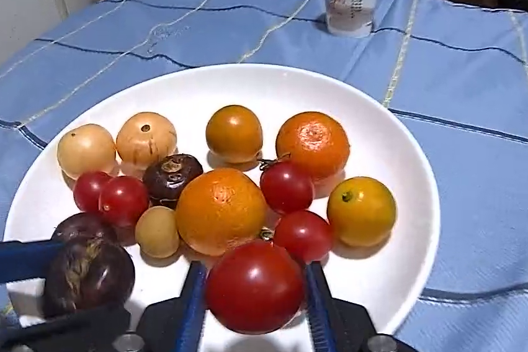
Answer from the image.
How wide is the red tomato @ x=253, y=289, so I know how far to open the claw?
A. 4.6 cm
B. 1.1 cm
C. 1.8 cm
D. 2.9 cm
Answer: D.
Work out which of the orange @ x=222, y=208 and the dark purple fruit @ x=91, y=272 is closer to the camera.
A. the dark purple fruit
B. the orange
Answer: A.
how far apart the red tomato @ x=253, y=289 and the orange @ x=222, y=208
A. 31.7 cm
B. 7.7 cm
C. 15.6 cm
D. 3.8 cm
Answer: B.
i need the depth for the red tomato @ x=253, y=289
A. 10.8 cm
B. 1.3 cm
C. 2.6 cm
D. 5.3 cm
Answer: A.
